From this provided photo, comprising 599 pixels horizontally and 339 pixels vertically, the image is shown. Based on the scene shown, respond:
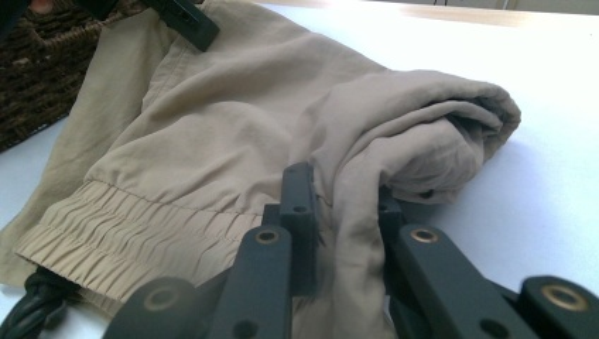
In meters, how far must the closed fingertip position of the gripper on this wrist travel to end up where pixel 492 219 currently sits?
0.111

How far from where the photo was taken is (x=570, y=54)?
26.1 cm

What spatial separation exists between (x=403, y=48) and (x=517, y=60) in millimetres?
99

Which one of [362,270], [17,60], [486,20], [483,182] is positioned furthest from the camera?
[486,20]

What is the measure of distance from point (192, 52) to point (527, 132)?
24.6 cm

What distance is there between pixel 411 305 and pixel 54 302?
173 mm

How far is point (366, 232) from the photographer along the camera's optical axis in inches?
2.98

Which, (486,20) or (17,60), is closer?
(17,60)

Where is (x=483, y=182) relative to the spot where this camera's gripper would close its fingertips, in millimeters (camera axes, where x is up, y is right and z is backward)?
(-2, 101, -69)

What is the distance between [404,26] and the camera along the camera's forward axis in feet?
1.129

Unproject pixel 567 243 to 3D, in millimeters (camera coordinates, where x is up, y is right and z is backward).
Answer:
(-37, 132, -150)

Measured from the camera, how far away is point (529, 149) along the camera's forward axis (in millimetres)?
194

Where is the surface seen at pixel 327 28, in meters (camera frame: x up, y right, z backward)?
(0.168, 0.034, -0.367)

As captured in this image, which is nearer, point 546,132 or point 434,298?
point 434,298

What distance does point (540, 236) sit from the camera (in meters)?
0.155

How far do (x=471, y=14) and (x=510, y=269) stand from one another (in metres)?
0.361

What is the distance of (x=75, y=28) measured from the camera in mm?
288

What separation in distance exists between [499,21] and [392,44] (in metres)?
0.156

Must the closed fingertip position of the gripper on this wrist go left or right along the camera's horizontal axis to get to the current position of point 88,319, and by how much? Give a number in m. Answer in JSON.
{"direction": "left", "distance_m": 0.120}

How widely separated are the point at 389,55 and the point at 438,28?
0.258ft

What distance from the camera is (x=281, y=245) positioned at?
0.067 metres

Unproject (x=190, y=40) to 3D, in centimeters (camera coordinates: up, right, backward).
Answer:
(9.7, -8.2, -23.0)

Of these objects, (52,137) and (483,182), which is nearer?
(483,182)

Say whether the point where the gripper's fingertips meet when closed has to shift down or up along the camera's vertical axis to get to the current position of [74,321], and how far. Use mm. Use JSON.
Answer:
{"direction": "down", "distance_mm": 73}

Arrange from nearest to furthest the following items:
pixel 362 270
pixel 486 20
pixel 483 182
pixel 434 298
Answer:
pixel 434 298, pixel 362 270, pixel 483 182, pixel 486 20

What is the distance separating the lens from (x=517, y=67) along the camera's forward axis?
258 mm

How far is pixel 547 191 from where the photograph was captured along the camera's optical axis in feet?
0.561
